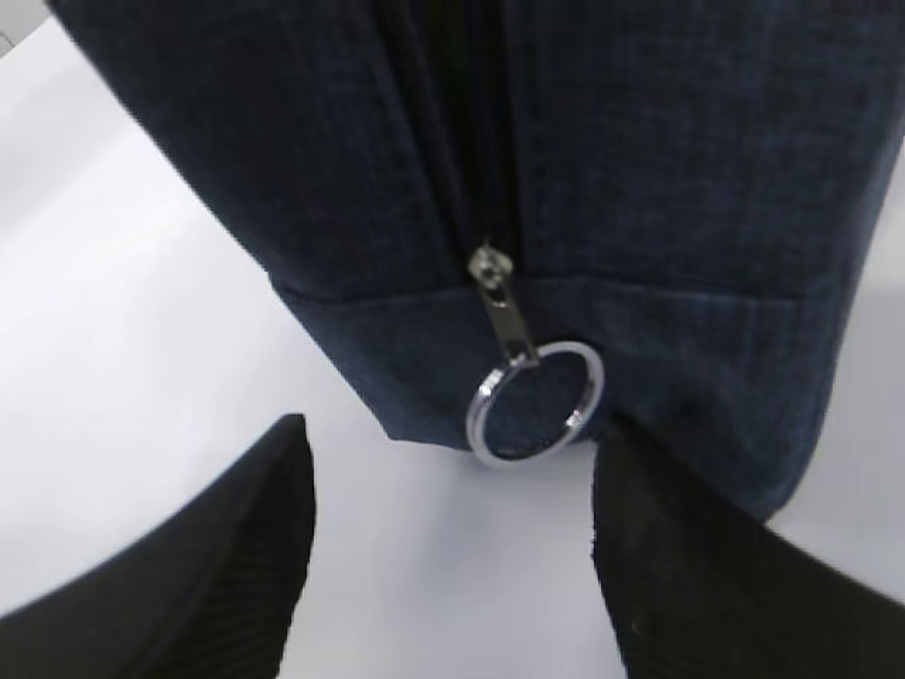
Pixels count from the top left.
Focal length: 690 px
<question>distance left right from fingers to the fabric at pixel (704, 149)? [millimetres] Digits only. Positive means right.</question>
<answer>31</answer>
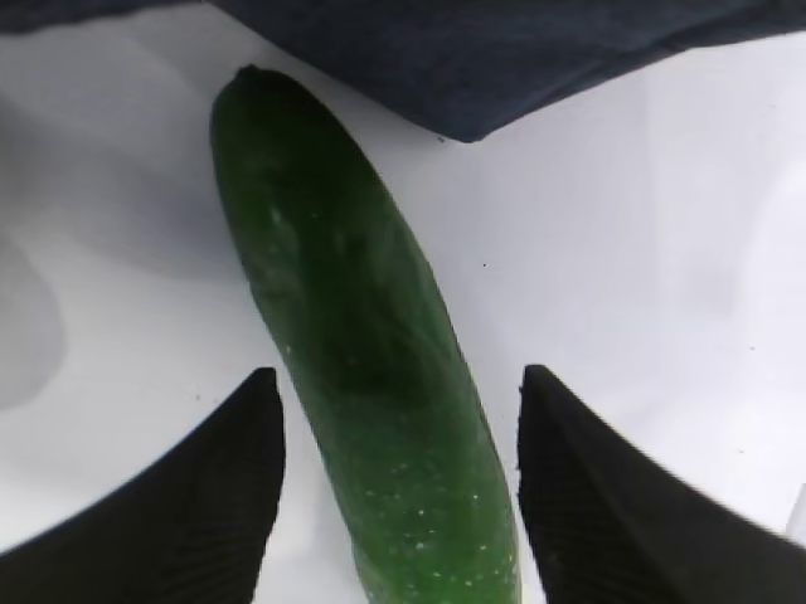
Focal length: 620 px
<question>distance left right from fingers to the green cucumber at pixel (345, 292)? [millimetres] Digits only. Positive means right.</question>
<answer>-11</answer>
